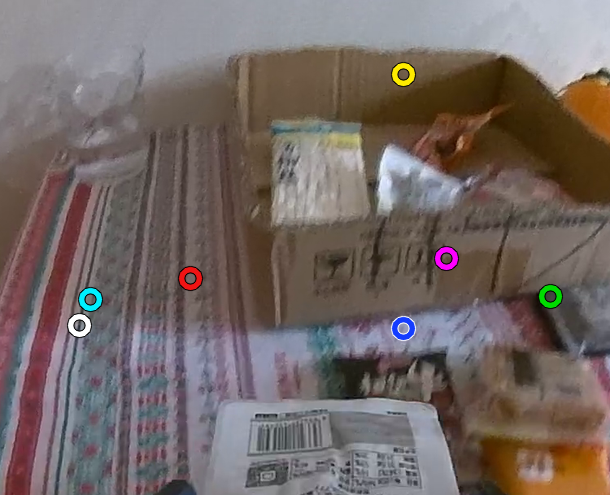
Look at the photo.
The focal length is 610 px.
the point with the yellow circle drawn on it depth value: 516 millimeters
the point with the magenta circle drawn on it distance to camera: 320 millimeters
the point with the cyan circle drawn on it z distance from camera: 360 millimeters
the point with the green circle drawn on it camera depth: 347 millimeters
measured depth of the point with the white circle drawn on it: 341 millimeters
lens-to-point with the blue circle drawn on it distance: 336 millimeters
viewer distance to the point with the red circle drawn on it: 374 millimeters
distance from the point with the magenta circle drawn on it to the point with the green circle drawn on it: 81 millimeters
